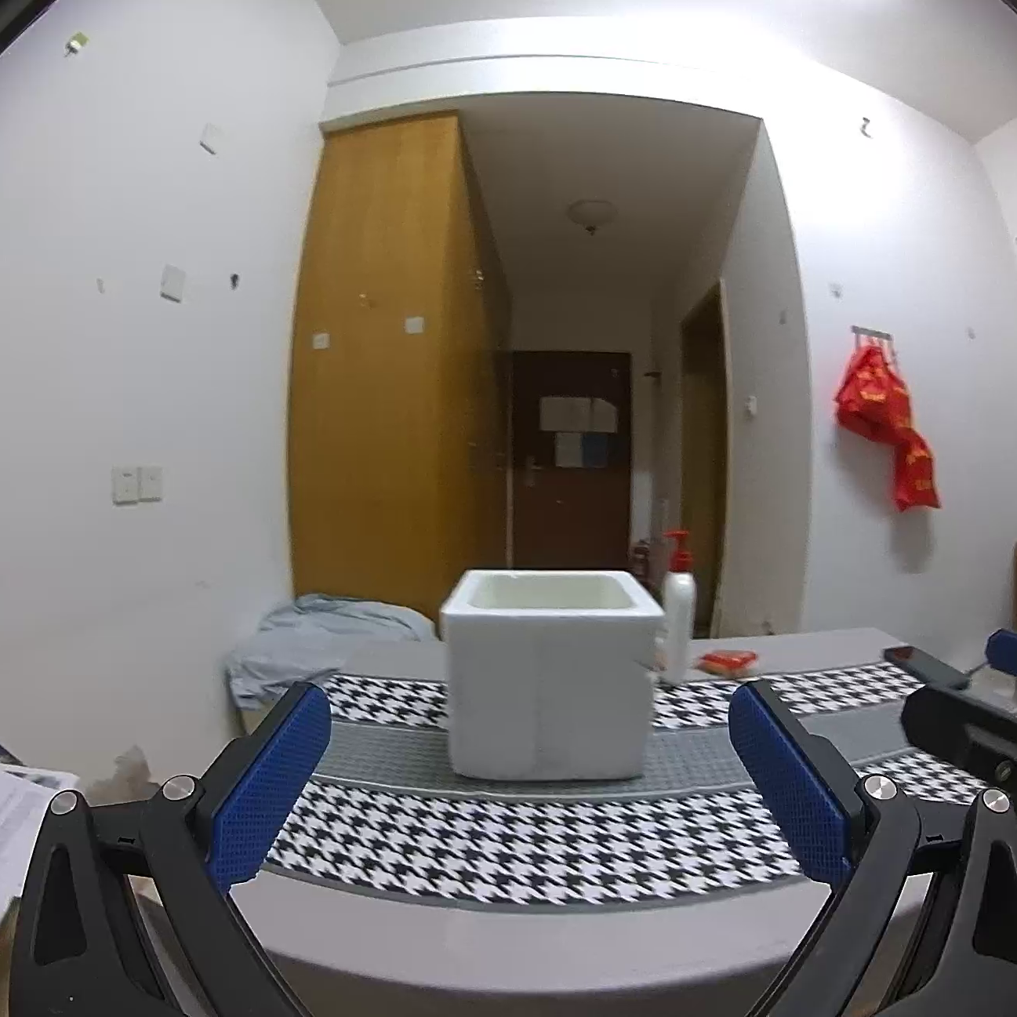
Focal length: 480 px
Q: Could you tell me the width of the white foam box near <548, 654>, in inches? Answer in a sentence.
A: From the image, the width of the white foam box near <548, 654> is estimated at 6.6 inches.
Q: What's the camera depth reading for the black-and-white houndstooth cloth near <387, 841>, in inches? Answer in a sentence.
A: Measured from the camera, the black-and-white houndstooth cloth near <387, 841> is 12.2 inches away.
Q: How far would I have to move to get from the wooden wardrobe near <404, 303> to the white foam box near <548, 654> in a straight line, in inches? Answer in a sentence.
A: The straight-line distance between the wooden wardrobe near <404, 303> and the white foam box near <548, 654> is 60.6 inches.
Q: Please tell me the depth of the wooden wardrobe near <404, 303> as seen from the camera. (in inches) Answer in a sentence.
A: The camera's distance to the wooden wardrobe near <404, 303> comes out to 59.7 inches.
